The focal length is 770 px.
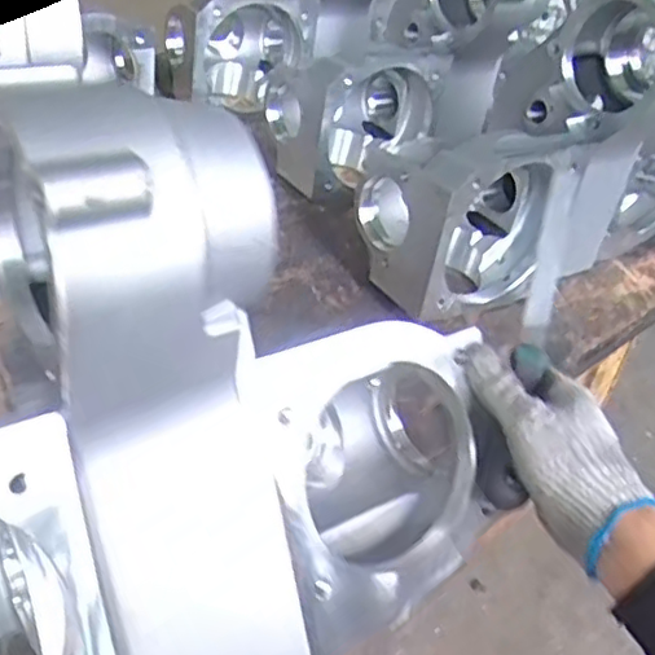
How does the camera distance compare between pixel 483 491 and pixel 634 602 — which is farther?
pixel 483 491

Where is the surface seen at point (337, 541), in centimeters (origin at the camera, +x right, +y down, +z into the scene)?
(0.6, 13.9, 50.5)

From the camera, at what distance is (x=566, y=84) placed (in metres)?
0.802

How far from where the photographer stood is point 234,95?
1.200 meters

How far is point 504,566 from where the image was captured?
1134mm

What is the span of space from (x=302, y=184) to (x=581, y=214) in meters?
0.344

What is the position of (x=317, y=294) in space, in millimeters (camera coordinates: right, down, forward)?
(-11, -36, 842)

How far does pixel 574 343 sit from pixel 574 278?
5.69 inches

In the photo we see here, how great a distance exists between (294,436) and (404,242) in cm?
39.2

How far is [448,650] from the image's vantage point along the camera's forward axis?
40.36 inches

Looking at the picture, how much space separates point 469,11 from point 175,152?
79.4 centimetres

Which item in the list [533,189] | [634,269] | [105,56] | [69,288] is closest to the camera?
[69,288]

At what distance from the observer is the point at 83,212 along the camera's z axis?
0.290 m

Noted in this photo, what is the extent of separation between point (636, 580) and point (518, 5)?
2.357 ft

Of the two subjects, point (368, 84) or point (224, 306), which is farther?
point (368, 84)

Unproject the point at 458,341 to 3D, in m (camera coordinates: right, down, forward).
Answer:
(0.083, 0.009, 0.495)

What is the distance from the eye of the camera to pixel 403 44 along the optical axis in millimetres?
991

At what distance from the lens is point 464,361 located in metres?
0.494

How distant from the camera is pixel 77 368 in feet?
1.059

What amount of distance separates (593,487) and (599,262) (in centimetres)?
57.9

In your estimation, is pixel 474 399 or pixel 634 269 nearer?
pixel 474 399

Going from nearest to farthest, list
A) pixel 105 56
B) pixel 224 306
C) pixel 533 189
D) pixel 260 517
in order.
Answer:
1. pixel 224 306
2. pixel 260 517
3. pixel 533 189
4. pixel 105 56

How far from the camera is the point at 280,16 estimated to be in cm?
113.8
